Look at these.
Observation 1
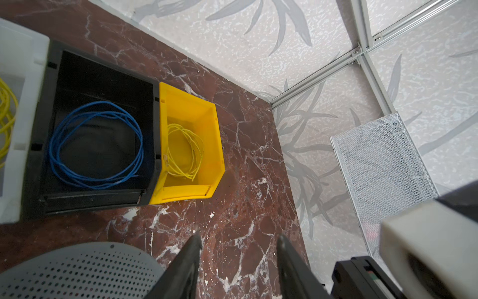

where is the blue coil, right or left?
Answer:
left
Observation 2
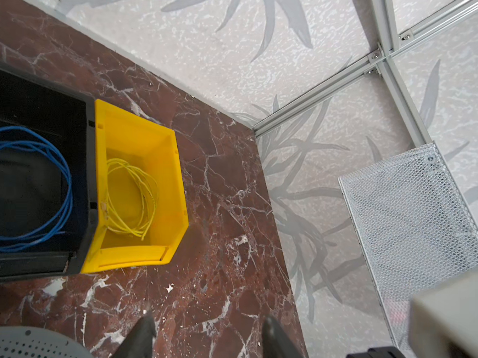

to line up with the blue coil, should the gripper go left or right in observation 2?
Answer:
left
